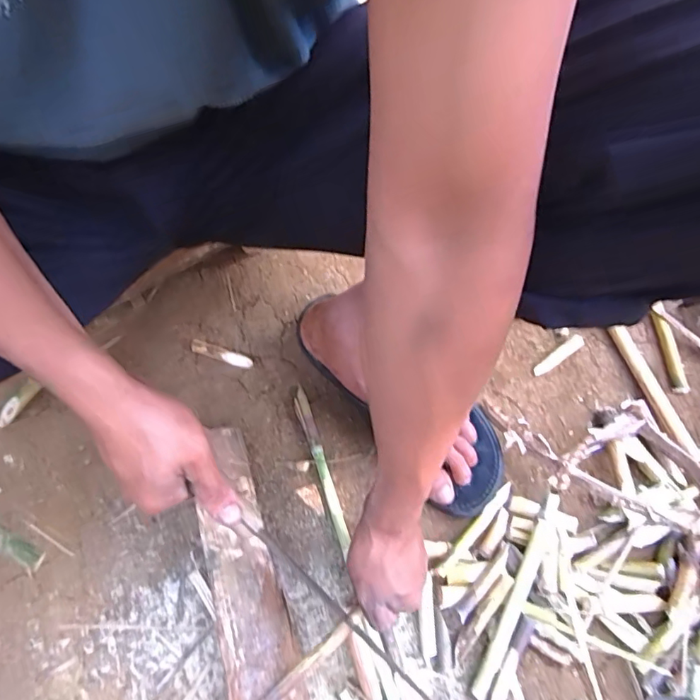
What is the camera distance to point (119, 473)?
33.8 centimetres

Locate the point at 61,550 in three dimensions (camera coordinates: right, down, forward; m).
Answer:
(-0.305, 0.212, 0.535)

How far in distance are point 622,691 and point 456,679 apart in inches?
6.02

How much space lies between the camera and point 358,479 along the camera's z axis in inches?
21.68

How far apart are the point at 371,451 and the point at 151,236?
1.014 feet

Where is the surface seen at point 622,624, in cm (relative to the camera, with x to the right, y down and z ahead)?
(25.7, 26.0, 48.9)

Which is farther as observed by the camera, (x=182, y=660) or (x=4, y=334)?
(x=182, y=660)

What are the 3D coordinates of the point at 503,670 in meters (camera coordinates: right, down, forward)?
(0.140, 0.294, 0.471)

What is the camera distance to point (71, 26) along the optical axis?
0.205 m

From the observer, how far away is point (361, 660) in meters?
0.478

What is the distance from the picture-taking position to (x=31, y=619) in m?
0.511

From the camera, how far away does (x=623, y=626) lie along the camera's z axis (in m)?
0.489

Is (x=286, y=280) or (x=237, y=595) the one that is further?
(x=286, y=280)

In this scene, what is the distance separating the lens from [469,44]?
6.50 inches

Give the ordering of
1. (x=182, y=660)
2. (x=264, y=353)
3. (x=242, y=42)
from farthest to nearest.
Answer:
(x=264, y=353) > (x=182, y=660) > (x=242, y=42)

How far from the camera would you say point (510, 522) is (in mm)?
525

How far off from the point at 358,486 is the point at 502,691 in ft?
0.744

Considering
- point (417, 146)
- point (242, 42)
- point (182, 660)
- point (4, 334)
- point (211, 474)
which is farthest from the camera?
point (182, 660)

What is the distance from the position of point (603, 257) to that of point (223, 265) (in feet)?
1.560

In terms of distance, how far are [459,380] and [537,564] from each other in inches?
11.73

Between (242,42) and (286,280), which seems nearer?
(242,42)

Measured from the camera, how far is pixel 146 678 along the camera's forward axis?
0.489 meters

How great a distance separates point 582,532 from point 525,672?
0.465 ft
